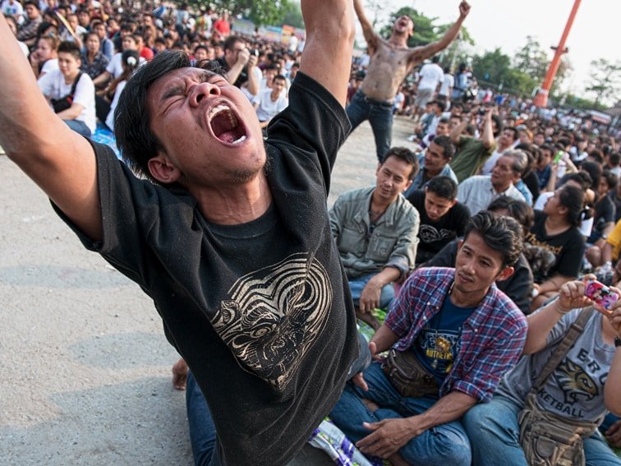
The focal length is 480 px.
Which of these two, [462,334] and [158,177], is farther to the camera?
[462,334]

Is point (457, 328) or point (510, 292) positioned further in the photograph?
point (510, 292)

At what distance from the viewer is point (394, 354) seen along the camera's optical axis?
264 cm

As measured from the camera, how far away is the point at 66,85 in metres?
5.74

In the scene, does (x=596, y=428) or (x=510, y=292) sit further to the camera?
(x=510, y=292)

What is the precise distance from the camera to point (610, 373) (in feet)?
7.42

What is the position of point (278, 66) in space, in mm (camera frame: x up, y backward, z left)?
(3745, -10798, 715)

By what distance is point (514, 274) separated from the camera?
3.50 metres

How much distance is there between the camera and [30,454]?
2.04 metres

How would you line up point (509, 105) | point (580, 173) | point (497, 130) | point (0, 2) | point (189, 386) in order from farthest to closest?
point (509, 105), point (0, 2), point (497, 130), point (580, 173), point (189, 386)

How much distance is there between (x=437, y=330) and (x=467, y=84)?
55.5 feet

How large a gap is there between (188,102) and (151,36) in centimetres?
1140

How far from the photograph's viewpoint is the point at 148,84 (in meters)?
1.31

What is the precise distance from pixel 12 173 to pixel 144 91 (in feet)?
14.4

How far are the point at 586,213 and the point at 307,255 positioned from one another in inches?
178

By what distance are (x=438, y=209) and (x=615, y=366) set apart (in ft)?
6.75

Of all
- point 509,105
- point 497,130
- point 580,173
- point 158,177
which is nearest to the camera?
point 158,177

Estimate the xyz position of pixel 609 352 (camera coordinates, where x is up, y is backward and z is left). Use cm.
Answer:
(-61, -242, -151)

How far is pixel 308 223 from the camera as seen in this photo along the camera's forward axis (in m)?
1.29

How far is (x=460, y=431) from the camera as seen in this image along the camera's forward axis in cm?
236

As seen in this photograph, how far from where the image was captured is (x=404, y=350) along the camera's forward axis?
2620mm

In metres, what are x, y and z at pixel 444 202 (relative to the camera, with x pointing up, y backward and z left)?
(0.26, -4.03, -1.13)

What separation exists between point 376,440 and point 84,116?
16.8 feet
